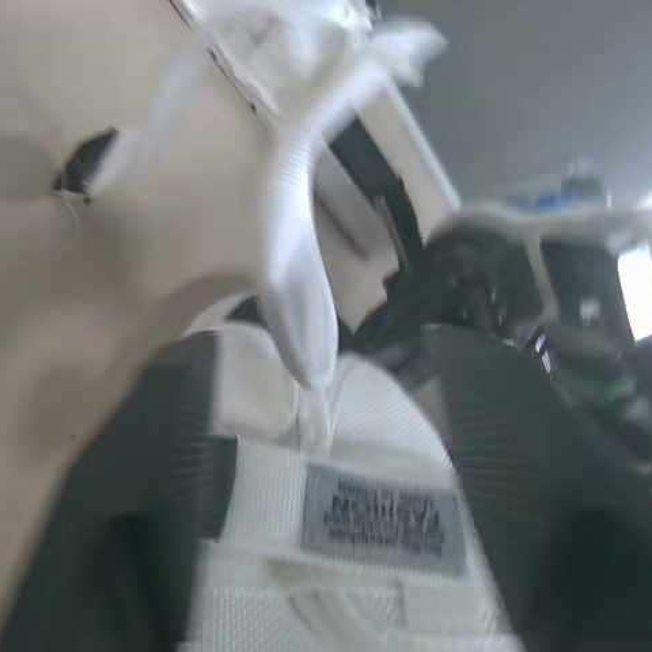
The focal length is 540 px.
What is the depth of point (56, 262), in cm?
16.1
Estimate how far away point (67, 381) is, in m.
0.148
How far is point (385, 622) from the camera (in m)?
0.104
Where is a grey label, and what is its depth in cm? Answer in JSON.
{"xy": [361, 519], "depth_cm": 10.6}
